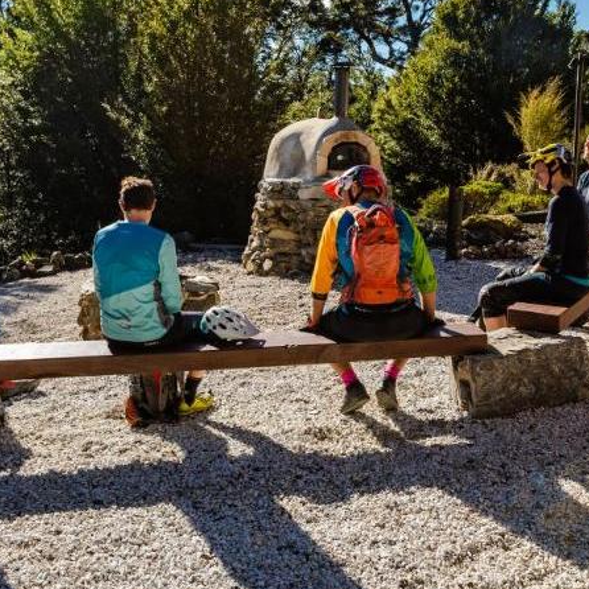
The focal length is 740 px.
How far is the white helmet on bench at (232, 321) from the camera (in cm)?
418.0
